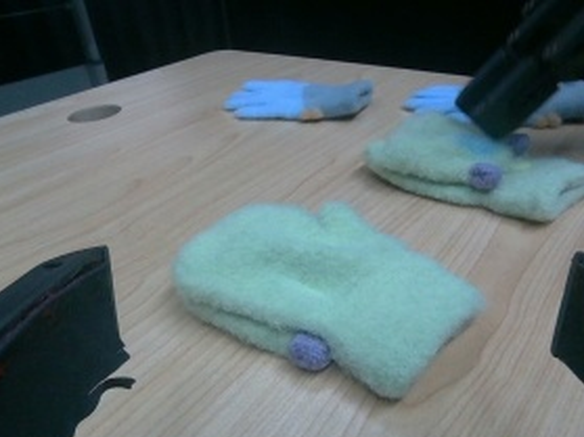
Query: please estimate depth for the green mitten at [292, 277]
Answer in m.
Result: Roughly 0.180 m from the viewpoint.
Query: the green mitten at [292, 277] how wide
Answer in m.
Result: 0.104 m, roughly.
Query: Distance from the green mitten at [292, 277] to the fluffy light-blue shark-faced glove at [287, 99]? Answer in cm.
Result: That's roughly 25.6 cm.
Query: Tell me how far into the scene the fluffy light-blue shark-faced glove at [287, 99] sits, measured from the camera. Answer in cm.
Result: 39.3 cm from the camera.
